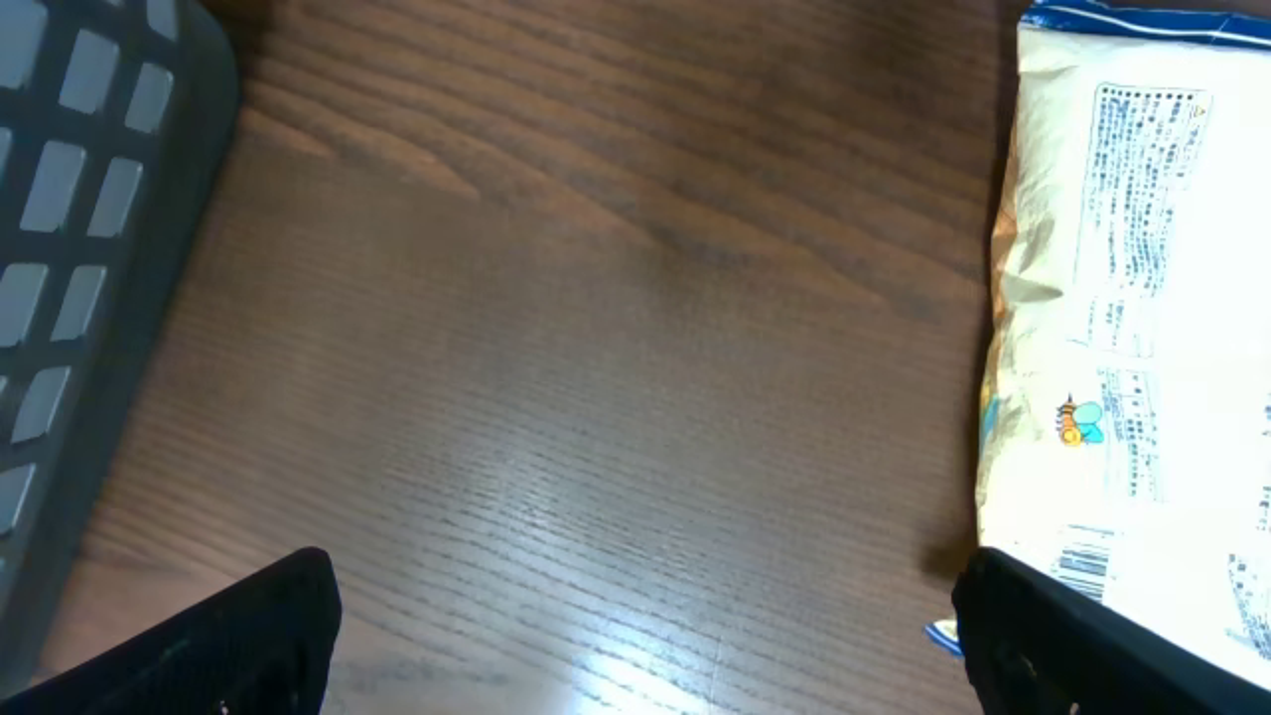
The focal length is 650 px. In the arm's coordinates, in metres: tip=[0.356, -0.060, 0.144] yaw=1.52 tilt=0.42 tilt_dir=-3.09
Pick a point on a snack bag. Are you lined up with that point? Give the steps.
Snack bag: at (1142, 340)
Going straight down, the gripper lands at: (657, 432)
Error right in the image ~ 0.170 m
Error up in the image ~ 0.038 m
Image right, in the arm's axes = (cos(yaw), sin(yaw)) = (cos(1.52), sin(1.52)) = (0.051, 0.999)
Image up, in the arm's axes = (-sin(yaw), cos(yaw)) = (-0.999, 0.051)
Move = error right * image right + error up * image up = 0.170 * (0.051, 0.999) + 0.038 * (-0.999, 0.051) = (-0.029, 0.172) m
Goal = tip + move = (0.356, -0.060) + (-0.029, 0.172) = (0.327, 0.112) m
Distance to move = sqrt((-0.029)**2 + 0.172**2) = 0.174 m
Lined up (within 0.02 m)? 0.174 >= 0.02, so no
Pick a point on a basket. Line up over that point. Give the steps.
Basket: at (70, 237)
Going straight down, the gripper lands at: (657, 432)
Error right in the image ~ -0.177 m
Error up in the image ~ 0.066 m
Image right, in the arm's axes = (cos(yaw), sin(yaw)) = (cos(1.52), sin(1.52)) = (0.051, 0.999)
Image up, in the arm's axes = (-sin(yaw), cos(yaw)) = (-0.999, 0.051)
Move = error right * image right + error up * image up = -0.177 * (0.051, 0.999) + 0.066 * (-0.999, 0.051) = (-0.075, -0.173) m
Goal = tip + move = (0.356, -0.060) + (-0.075, -0.173) = (0.281, -0.233) m
Distance to move = sqrt((-0.075)**2 + (-0.173)**2) = 0.189 m
Lined up before the move (within 0.02 m)? 0.189 >= 0.02, so no
